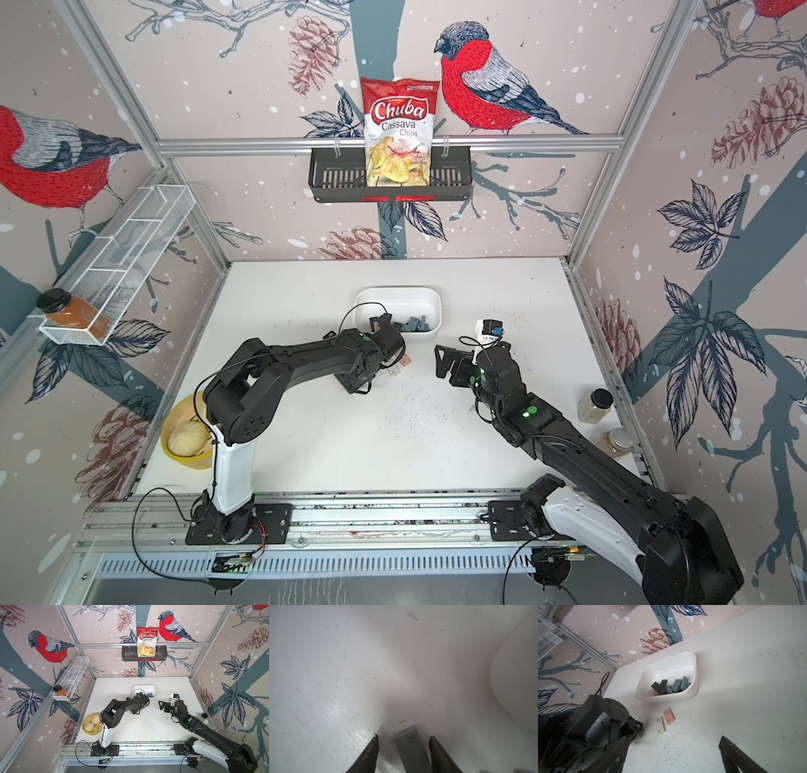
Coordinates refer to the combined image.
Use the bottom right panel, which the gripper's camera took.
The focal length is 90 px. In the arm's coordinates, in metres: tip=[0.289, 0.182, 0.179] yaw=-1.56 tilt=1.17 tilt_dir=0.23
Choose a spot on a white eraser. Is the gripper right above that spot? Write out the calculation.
White eraser: pixel (660, 725)
Where the gripper would land: (708, 755)
Gap right in the image ≈ -0.132 m
Gap up in the image ≈ 0.077 m
Image right, in the arm's axes = (cos(yaw), sin(yaw)) = (cos(-1.56), sin(-1.56)) = (0.011, -1.000)
Image up, in the arm's axes = (-sin(yaw), cos(yaw)) = (1.000, 0.011)
Move = gap right × image right + gap up × image up = -0.132 × (0.011, -1.000) + 0.077 × (1.000, 0.011) = (0.076, 0.133) m
Goal = tip + move = (0.289, 0.182) + (0.076, 0.133) = (0.365, 0.315) m
Length of the move = √(0.076² + 0.133²) = 0.153 m
Lined up (within 0.02 m)? 0.153 ≥ 0.02, so no
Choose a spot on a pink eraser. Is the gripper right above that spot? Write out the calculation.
Pink eraser: pixel (669, 716)
Where the gripper would land: (708, 755)
Gap right in the image ≈ -0.099 m
Gap up in the image ≈ 0.101 m
Image right, in the arm's axes = (cos(yaw), sin(yaw)) = (cos(-1.56), sin(-1.56)) = (0.011, -1.000)
Image up, in the arm's axes = (-sin(yaw), cos(yaw)) = (1.000, 0.011)
Move = gap right × image right + gap up × image up = -0.099 × (0.011, -1.000) + 0.101 × (1.000, 0.011) = (0.100, 0.100) m
Goal = tip + move = (0.289, 0.182) + (0.100, 0.100) = (0.389, 0.282) m
Length of the move = √(0.100² + 0.100²) = 0.141 m
Lined up (within 0.02 m)? 0.141 ≥ 0.02, so no
